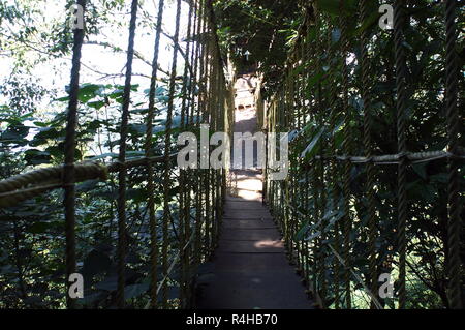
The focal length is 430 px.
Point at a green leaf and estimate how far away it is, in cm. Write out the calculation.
Location: (312, 146)
Edges: (305, 158), (323, 127)
Size in pixels = √((323 − 305)² + (158 − 127)²) = 36 px
True size ≈ 17.1 cm
Distance from the camera = focal length × true size / size in pixels = 430 × 17.1 / 36 = 204.3 cm
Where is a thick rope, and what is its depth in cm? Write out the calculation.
Location: (347, 165)
Edges: (345, 18), (347, 307)
Size in pixels = √((347 − 345)² + (307 − 18)²) = 289 px
True size ≈ 119.3 cm
Distance from the camera = focal length × true size / size in pixels = 430 × 119.3 / 289 = 177.5 cm
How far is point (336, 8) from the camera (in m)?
1.838
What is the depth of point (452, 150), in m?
1.322
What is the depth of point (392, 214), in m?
1.928
